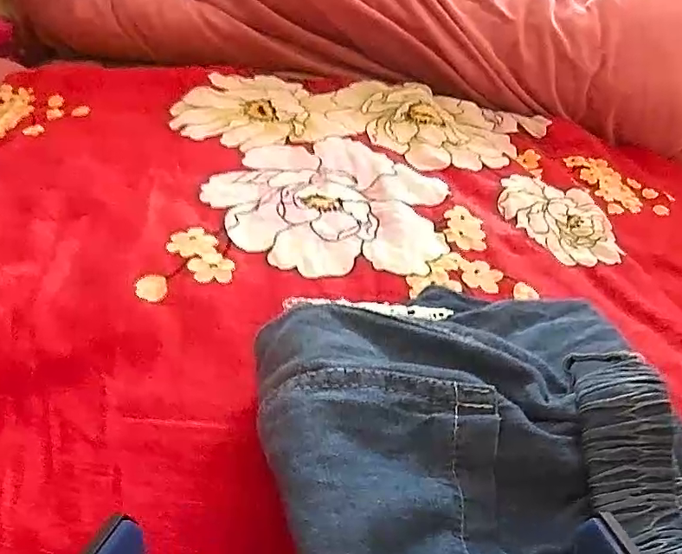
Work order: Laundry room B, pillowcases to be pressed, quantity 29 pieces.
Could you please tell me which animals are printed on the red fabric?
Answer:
None; it's printed with flowers.
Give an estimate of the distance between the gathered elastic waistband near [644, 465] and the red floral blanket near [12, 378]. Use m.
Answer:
0.247 m
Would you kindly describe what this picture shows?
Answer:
A folded blue denim garment with a gathered elastic band lies on a bright red fabric printed with pale flowers, with a pinkish-red cloth bundled along the top and two gripper tips at the bottom edge.
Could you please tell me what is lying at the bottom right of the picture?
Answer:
A folded denim garment
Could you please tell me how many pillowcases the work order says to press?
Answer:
The work order says to press 29 pieces.
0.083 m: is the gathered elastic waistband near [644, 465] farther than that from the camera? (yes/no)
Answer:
yes
